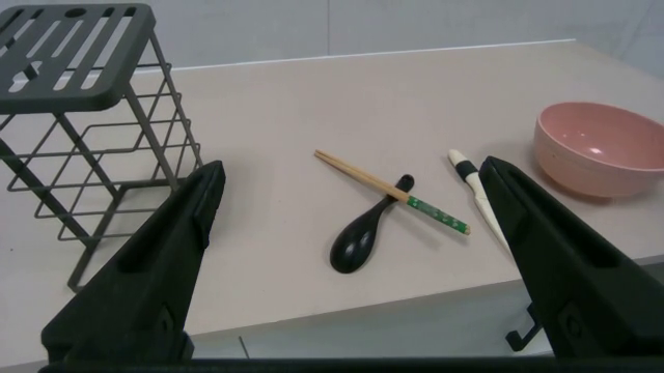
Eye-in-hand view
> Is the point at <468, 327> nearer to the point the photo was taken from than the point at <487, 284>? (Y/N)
N.
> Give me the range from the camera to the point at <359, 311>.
That's 291 mm.
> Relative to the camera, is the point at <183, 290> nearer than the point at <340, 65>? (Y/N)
Y.
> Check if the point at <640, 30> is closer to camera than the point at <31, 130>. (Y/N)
N.
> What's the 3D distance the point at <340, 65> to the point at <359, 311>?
Estimated: 547 mm.
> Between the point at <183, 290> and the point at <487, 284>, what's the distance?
Estimated: 287 mm.
